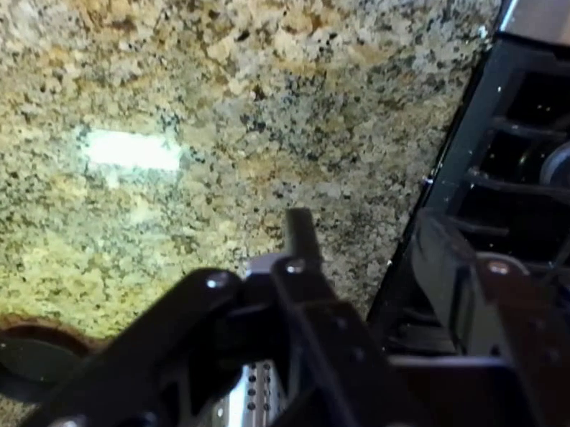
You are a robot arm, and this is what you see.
Query: Looking at this photo, what's the depth of point (51, 99)? Measure in cm.
Result: 46.7
Query: the depth at point (382, 362)? Measure in cm.
Result: 8.8
Query: Is point (105, 68) located more distant from the camera compared to point (7, 327)? True or false?
Result: False.
Query: How far does point (340, 211) lie from the point of view of this shot? Measure in cm.
Result: 56.2
Query: Of point (419, 190) and point (20, 31), which is a longer way from the camera?
Result: point (419, 190)
Query: If you stretched a string from point (7, 327) straight to point (340, 211), how long would it be? Measure in cm.
Result: 46.2
Query: What distance separates point (382, 362) from point (20, 31)? Measure in cm.
Result: 44.7
